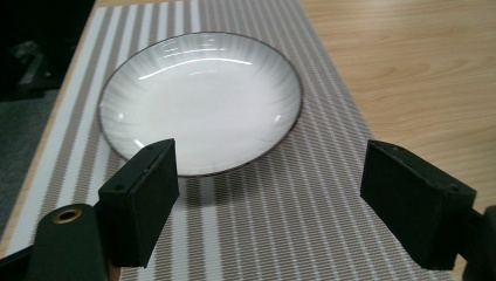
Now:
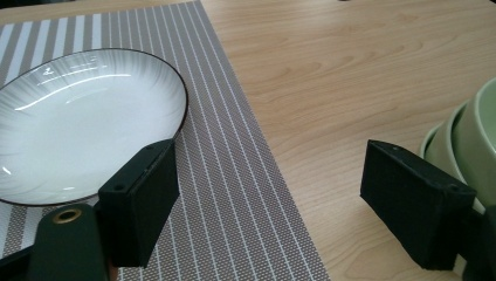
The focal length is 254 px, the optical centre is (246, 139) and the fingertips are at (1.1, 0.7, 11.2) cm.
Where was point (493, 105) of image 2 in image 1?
out of view
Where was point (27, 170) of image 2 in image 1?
[144, 141]
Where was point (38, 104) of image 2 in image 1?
[148, 79]
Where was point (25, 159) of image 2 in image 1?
[141, 130]
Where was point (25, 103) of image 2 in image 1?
[139, 76]
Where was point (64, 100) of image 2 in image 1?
[171, 78]
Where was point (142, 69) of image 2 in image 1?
[246, 55]
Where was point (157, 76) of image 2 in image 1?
[262, 63]
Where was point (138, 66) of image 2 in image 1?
[243, 51]
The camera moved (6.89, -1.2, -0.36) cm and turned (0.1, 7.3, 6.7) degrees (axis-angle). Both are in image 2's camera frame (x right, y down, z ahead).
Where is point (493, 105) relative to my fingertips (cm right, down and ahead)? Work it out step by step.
Same point in image 1: out of view, so can't triangulate
Estimated depth ≈ 16.7 cm
Right of the camera = (x - centre x) × depth / focal length = (493 - 246) × 16.7 / 254 = 16.2 cm
Down from the camera = (y - centre y) × depth / focal length = (105 - 139) × 16.7 / 254 = -2.2 cm
From the fingertips = (right, down, depth) - fingertips = (16.2, -2.2, 16.7) - (1.1, 0.7, 11.2) = (15.1, -2.9, 5.5) cm
Is that point where the fingertips would close? no
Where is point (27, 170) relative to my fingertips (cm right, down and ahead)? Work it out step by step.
Same point in image 1: (144, 141)
Lens distortion: small
Without the rotation = (144, 141) rotated by (-0.1, -7.3, -6.7) degrees = (105, 156)
Parallax in x = 105 - 27 = 78 px
Pixels from centre = 105 - 246 = -141 px
Depth = (focal length × move right - pixels from centre × move ahead) / parallax = (254 × 6.89 - (-141) × (-0.36)) / 78 = (1750.06 - 50.76) / 78 = 1699.3 / 78 = 21.8 cm
Right of the camera ≈ -19.0 cm
Down from the camera ≈ 2.6 cm
From the fingertips = (right, down, depth) - fingertips = (-19.0, 2.6, 21.8) - (1.1, 0.7, 11.2) = (-20.1, 1.9, 10.6) cm
Is that point where the fingertips would close? no
